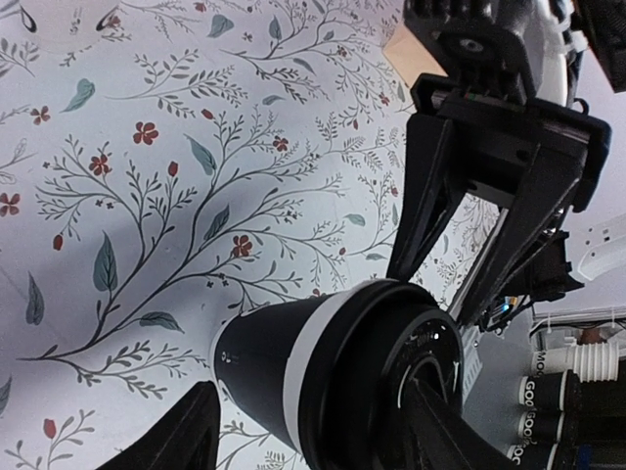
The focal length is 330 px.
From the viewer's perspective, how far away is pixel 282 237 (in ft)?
0.780

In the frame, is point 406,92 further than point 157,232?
Yes

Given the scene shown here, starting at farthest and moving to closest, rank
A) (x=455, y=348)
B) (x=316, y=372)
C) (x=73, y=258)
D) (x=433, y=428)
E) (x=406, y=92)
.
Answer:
1. (x=406, y=92)
2. (x=73, y=258)
3. (x=455, y=348)
4. (x=316, y=372)
5. (x=433, y=428)

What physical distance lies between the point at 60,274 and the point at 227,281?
4.01 inches

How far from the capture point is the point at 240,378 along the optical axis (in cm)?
13.8

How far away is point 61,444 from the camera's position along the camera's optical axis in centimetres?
11.7

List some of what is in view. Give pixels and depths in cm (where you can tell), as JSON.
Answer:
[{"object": "lid", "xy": [410, 372]}, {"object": "cup", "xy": [254, 362], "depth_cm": 13.0}]

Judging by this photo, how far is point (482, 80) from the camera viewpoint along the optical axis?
3.60 inches

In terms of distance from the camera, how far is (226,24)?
23.7cm

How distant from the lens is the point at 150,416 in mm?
154

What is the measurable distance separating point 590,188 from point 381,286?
4.38 inches

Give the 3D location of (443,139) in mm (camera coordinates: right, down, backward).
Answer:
(58, -39, -134)

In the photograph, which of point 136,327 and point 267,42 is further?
point 267,42

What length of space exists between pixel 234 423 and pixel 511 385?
1.833 ft

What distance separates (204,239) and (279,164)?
0.275 feet

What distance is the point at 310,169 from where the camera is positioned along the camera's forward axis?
26.8 centimetres

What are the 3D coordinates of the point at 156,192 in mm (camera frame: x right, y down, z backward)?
(-92, -22, -183)

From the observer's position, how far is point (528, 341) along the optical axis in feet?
1.984
